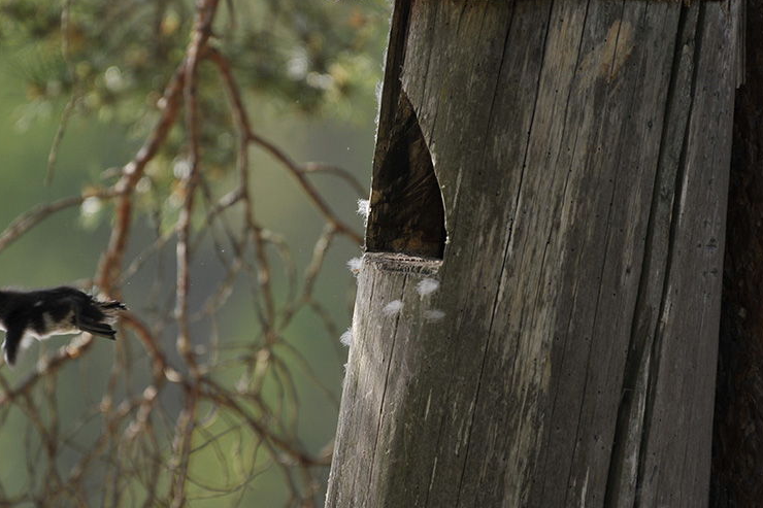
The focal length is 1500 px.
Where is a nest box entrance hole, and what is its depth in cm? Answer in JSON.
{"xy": [403, 188], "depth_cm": 119.5}
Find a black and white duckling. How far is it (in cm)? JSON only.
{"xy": [30, 310], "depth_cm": 132.9}
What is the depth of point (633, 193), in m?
1.053
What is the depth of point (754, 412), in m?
1.157
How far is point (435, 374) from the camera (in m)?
1.075
